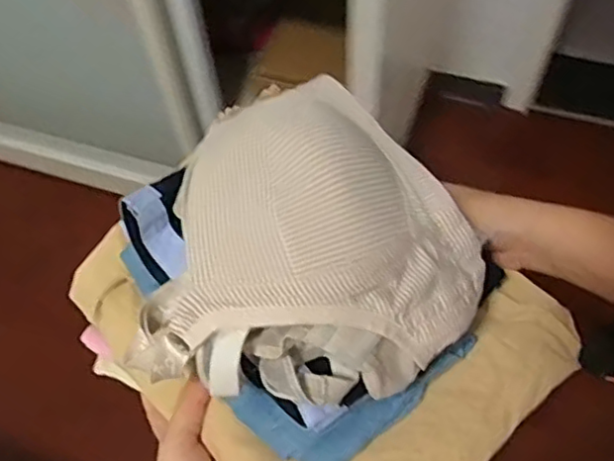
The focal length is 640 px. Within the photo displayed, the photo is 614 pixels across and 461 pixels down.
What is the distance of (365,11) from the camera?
3.146 feet

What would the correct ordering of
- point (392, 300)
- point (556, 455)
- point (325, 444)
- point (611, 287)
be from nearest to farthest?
point (392, 300) < point (325, 444) < point (611, 287) < point (556, 455)

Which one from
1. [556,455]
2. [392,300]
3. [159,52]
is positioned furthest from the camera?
[159,52]

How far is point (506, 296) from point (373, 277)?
0.156 meters

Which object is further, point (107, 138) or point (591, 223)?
point (107, 138)

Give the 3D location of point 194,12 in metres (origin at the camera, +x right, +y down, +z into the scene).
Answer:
(-0.203, -0.394, 1.135)

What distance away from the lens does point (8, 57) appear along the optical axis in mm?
1513

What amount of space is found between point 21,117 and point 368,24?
1.077 m

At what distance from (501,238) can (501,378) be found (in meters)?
0.093

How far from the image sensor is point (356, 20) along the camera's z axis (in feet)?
3.274

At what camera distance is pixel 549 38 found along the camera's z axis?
1884 mm

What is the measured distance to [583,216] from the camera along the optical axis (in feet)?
1.390

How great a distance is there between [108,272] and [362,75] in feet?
2.228

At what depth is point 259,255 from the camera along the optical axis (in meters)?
0.317

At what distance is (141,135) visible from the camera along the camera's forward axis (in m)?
1.553

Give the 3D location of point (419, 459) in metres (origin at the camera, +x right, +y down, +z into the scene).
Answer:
(0.065, 0.133, 0.377)

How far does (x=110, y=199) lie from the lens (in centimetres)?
170.9

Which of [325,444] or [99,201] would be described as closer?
[325,444]

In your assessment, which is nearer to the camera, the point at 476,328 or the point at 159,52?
the point at 476,328

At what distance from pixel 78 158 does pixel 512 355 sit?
1469 mm

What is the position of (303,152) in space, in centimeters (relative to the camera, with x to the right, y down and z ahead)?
(-0.2, -4.1, 33.6)

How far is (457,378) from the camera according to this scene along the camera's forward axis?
412 mm

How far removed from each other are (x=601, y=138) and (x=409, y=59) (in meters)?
0.602
